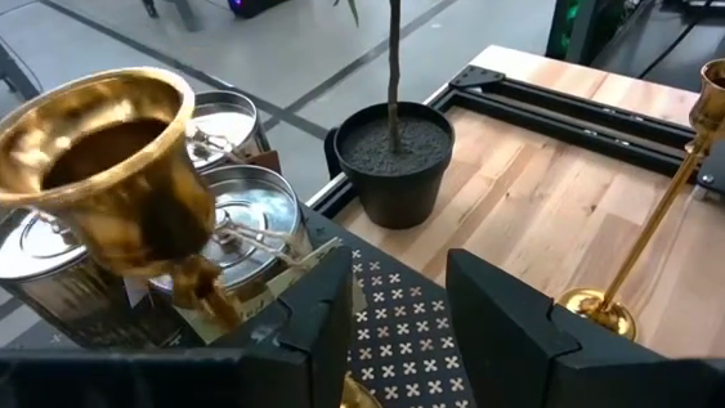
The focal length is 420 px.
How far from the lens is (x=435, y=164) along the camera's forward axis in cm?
45.2

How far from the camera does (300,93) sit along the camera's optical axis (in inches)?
81.04

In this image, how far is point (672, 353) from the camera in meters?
0.386

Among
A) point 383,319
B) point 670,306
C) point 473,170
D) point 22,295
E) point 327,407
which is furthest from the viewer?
point 473,170

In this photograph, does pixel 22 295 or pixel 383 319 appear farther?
pixel 383 319

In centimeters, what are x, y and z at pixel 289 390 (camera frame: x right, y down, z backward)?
(-0.8, 2.2, -4.8)

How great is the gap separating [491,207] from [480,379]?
0.476 metres

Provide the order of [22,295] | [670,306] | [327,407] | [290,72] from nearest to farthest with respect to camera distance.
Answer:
[327,407]
[22,295]
[670,306]
[290,72]

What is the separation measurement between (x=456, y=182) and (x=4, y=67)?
263.3cm

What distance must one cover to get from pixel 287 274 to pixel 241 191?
0.198 feet

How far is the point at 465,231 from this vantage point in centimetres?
51.1

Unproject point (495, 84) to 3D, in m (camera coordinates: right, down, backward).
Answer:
(0.238, -0.215, -0.747)

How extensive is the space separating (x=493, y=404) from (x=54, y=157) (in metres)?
0.140

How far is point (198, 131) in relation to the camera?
254 millimetres

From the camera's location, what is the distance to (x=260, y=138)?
0.257 metres

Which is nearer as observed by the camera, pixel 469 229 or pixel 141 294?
pixel 141 294

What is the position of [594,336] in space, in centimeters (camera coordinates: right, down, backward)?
(3.5, 2.0, -6.3)

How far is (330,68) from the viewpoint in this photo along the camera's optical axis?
7.288ft

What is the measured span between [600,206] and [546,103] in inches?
9.67

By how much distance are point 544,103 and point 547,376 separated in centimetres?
73.0

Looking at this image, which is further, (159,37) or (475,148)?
(159,37)

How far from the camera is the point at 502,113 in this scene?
0.686m

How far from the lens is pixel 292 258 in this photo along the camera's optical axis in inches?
7.20
